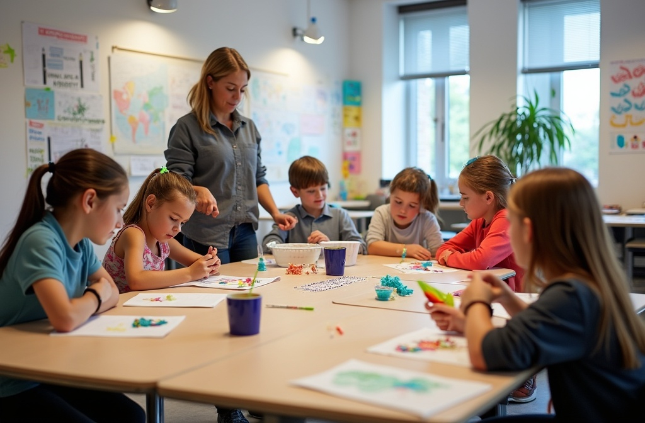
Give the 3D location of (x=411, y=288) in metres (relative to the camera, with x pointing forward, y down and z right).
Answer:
(2.09, 0.25, 0.29)

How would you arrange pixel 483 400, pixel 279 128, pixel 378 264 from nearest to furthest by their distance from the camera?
pixel 483 400 < pixel 378 264 < pixel 279 128

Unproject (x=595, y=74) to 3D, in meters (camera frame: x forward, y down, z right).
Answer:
(6.12, -1.29, 2.58)

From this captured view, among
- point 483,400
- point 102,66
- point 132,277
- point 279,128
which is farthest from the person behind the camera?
point 279,128

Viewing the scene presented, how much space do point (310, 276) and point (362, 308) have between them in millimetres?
610

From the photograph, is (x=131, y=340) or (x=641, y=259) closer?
(x=131, y=340)

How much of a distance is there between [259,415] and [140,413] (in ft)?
3.55

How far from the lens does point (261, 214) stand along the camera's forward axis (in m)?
5.68

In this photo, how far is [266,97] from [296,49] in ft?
2.27

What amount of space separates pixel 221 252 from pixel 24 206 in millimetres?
1280

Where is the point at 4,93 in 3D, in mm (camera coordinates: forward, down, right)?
(3781, -688, -1852)

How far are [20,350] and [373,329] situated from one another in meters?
0.77

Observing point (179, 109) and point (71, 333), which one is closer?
point (71, 333)

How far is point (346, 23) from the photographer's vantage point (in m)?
6.93

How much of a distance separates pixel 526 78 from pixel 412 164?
1.54 m

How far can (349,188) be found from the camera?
7.03 meters

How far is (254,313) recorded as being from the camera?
1.45 m

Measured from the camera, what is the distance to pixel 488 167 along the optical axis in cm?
258

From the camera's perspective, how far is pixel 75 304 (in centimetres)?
153

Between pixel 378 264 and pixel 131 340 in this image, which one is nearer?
pixel 131 340

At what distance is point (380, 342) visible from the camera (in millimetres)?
1396

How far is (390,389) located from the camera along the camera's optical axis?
1080 millimetres

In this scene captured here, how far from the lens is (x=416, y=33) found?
6.92m
